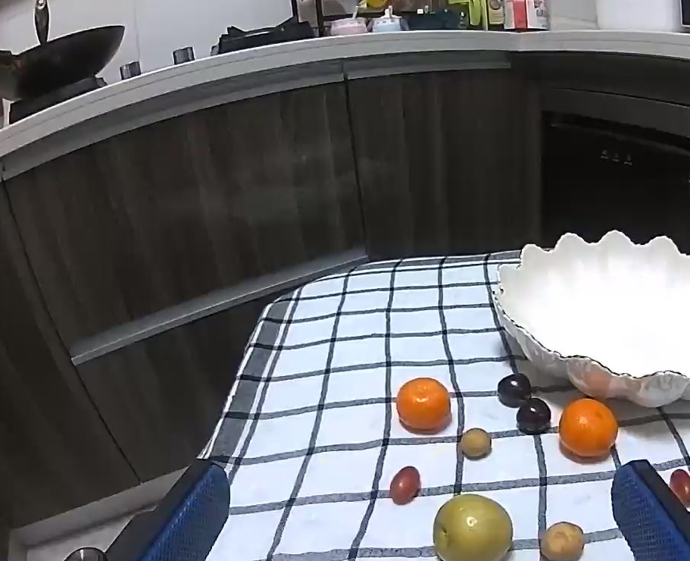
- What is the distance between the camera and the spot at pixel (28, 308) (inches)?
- 25.7 in.
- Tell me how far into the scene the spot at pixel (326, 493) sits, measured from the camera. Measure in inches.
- Close to 12.5 in.
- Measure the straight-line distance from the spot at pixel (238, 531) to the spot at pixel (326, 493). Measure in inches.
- 2.8 in
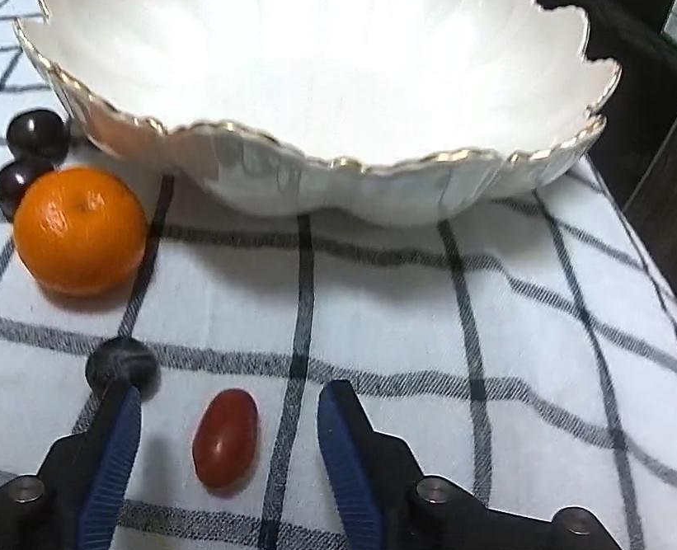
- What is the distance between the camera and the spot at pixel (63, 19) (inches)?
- 7.8 in.
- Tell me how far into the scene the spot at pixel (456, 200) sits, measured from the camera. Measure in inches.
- Close to 6.1 in.
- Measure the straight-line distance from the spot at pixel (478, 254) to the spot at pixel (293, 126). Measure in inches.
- 4.1 in
